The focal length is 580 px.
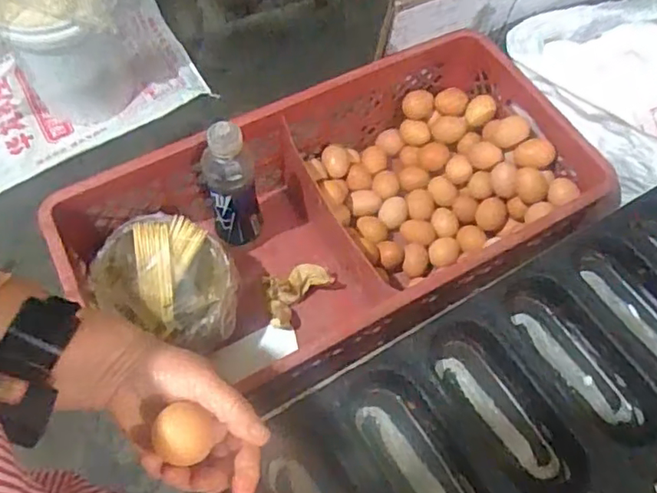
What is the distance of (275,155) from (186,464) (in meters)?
0.540

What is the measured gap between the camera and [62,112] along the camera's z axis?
1606mm

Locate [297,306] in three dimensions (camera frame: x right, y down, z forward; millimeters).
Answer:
(-44, 86, 822)

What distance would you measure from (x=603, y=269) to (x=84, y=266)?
0.612m

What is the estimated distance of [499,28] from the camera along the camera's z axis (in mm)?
924

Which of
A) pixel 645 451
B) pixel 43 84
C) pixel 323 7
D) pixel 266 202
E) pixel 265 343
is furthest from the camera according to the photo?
pixel 323 7

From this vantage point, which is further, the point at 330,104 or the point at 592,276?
the point at 330,104

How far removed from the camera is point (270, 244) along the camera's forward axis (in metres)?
0.867

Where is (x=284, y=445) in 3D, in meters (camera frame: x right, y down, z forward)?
(-0.040, 0.182, 0.530)

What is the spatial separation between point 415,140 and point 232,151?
0.345m

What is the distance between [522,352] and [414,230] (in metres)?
0.324

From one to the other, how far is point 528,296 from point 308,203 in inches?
14.50

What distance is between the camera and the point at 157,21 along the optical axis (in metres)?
1.741

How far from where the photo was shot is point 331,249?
0.830 m

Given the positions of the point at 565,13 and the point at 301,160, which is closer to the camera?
the point at 301,160

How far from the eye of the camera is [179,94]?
5.469 feet

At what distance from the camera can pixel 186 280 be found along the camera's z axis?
75.7 centimetres

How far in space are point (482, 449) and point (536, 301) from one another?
0.167m

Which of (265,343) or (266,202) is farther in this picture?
(266,202)

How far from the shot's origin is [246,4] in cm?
189.2

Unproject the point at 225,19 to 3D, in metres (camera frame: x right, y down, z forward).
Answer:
(-0.330, -0.724, 1.847)

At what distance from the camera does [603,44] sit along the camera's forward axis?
869 millimetres

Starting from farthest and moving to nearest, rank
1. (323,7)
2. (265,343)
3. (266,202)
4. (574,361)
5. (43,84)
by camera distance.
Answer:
(323,7), (43,84), (266,202), (265,343), (574,361)
